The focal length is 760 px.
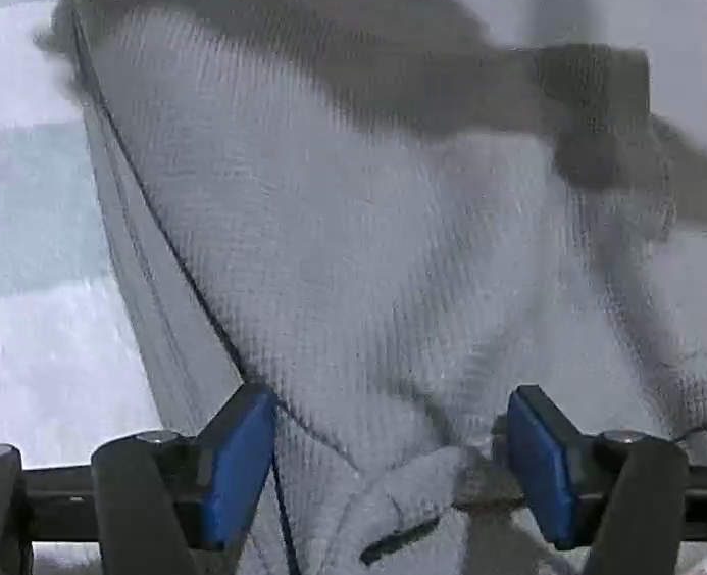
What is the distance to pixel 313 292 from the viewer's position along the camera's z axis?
0.19m

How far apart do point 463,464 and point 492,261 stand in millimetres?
61

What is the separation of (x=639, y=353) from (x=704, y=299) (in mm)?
51

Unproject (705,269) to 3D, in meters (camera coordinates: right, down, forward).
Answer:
(0.120, -0.005, 0.241)

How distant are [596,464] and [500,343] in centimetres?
8.0

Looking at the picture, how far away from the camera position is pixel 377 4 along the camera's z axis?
0.936ft

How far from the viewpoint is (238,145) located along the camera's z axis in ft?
0.68

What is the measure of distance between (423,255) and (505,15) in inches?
6.35

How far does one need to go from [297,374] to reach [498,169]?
9.6 cm

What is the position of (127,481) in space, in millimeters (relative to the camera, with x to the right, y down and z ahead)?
(-29, 25, 92)

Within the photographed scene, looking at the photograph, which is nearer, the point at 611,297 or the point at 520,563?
the point at 520,563

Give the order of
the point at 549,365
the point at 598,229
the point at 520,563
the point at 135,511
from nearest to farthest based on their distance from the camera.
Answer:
the point at 135,511 → the point at 520,563 → the point at 549,365 → the point at 598,229

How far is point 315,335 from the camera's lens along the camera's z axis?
0.587ft

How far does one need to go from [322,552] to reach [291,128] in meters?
0.12

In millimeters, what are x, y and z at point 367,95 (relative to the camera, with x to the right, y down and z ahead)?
(4, -60, 233)

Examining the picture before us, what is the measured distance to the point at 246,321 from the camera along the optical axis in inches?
7.00

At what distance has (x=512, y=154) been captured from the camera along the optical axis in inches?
9.19

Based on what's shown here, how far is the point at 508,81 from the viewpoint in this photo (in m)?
0.26

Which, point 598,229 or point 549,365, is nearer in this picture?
point 549,365

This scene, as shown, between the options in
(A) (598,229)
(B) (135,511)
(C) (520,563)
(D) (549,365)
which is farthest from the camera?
(A) (598,229)

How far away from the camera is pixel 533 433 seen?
0.425 ft

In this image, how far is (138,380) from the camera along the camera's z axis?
18.2 cm

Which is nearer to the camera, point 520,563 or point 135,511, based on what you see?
point 135,511
